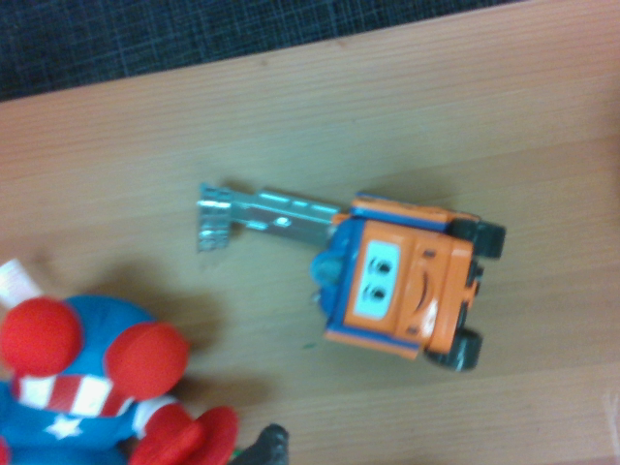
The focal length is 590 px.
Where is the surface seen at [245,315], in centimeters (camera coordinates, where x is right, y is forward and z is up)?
(-3.1, 27.6, -4.2)

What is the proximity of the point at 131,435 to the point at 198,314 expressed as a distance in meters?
0.059

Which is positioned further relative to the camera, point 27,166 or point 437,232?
point 27,166

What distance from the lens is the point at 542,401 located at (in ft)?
0.869

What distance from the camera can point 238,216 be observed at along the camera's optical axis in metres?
0.269

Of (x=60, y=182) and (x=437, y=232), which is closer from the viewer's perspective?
(x=437, y=232)

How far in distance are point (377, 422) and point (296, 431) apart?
1.49 inches

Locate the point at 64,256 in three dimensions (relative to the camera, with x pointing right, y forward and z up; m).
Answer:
(-0.118, 0.283, -0.014)

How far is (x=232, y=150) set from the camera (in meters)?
0.273

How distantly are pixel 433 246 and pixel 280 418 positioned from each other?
13.1cm

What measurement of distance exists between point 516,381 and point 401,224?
0.111 metres

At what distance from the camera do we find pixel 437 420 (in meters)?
0.270

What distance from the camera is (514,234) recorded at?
0.263 meters

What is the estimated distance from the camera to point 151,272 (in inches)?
11.02

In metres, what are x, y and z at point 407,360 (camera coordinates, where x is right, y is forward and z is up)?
(0.044, 0.270, -0.061)

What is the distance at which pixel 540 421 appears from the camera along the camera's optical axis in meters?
0.265

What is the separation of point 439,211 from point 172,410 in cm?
14.2

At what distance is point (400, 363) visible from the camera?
27.0 centimetres

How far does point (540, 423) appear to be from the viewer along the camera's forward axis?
265mm

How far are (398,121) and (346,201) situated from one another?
43 mm
